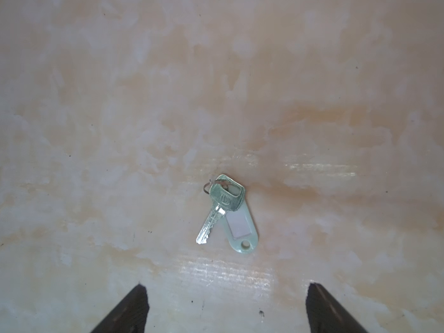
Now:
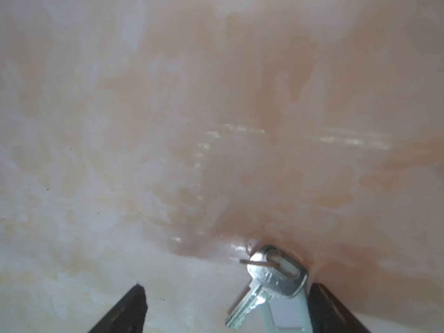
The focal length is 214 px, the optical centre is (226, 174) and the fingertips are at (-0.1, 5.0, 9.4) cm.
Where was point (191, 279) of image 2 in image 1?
[171, 211]
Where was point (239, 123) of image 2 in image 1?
[201, 103]
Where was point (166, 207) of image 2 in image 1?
[155, 160]
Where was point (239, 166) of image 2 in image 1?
[202, 129]
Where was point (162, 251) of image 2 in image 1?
[152, 193]
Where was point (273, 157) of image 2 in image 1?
[221, 122]
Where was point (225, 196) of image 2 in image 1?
[194, 149]
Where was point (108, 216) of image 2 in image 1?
[114, 172]
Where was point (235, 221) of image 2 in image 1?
[200, 165]
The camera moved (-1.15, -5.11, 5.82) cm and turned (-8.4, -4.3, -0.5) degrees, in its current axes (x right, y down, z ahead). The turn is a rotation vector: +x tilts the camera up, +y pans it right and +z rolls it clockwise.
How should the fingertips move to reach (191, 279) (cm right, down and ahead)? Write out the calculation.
In image 1: (171, 211)
Lens distortion: small
With the camera's turn undone = (171, 211) rotated by (8.4, 4.3, 0.5) degrees = (188, 179)
Disparity in y = 179 − 279 = -100 px
Pixels from centre = 179 − 174 = 5 px
Depth = (focal length × move down − pixels from centre × move ahead) / disparity = (214 × (-5.11) − 5 × 5.82) / (-100) = (-1093.54 − 29.1) / (-100) = -1122.64 / (-100) = 11.2 cm
Right of the camera ≈ -1.9 cm
Down from the camera ≈ 5.2 cm
From the fingertips = (right, down, depth) − fingertips = (-1.9, 5.2, 11.2) − (-0.1, 5.0, 9.4) = (-1.8, 0.2, 1.8) cm
Between the fingers? no
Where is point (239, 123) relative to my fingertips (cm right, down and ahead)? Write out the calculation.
In image 1: (201, 103)
Lens distortion: small, but non-square pixels can throw off triangulation
Depth by eye ≈ 9.1 cm
Right of the camera ≈ 0.5 cm
Down from the camera ≈ -2.0 cm
From the fingertips = (right, down, depth) − fingertips = (0.5, -2.0, 9.1) − (-0.1, 5.0, 9.4) = (0.6, -7.0, -0.3) cm
Between the fingers? no
